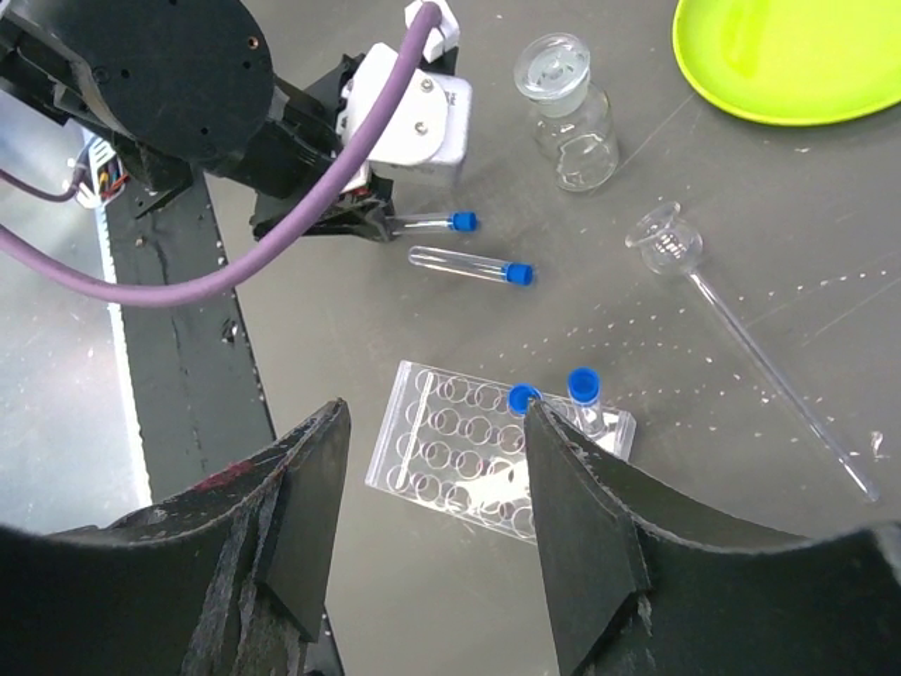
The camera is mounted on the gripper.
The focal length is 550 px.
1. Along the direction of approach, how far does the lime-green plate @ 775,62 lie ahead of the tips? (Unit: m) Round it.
Approximately 0.25 meters.
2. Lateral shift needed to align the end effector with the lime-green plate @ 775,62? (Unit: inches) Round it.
Probably 8 inches right.
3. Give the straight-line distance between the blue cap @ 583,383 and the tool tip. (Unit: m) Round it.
The fingertips are 0.10 meters from the blue cap @ 583,383.
